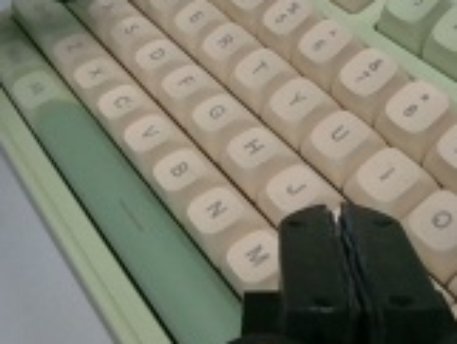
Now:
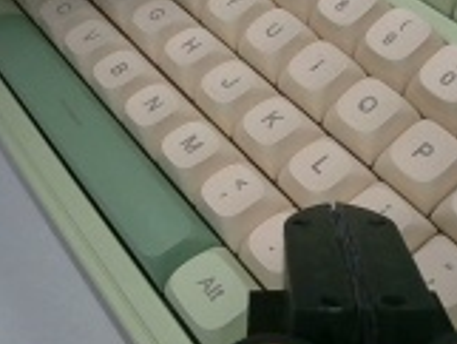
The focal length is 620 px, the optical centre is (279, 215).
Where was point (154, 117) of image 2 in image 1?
[218, 224]
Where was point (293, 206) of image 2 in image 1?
hidden
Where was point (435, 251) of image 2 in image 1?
out of view
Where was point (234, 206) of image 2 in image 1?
hidden
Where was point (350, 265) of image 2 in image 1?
on the gripper
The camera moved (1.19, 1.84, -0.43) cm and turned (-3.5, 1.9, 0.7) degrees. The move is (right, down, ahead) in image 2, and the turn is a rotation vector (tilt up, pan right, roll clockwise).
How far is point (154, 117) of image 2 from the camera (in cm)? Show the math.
Match in image 1: (218, 224)
Lens distortion: small
Without the rotation = (218, 224) rotated by (3.5, -1.9, -0.7) degrees = (197, 187)
Disparity in y = 187 - 117 = 70 px
Pixels from centre = 187 - 215 = -28 px
Depth = (focal length * move down - pixels from centre * move ahead) / disparity = (620 * 1.84 - (-28) * (-0.43)) / 70 = (1140.8 - 12.04) / 70 = 1128.76 / 70 = 16.1 cm
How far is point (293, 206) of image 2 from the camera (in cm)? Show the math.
Match in image 1: hidden, so can't triangulate
Estimated depth ≈ 14.6 cm
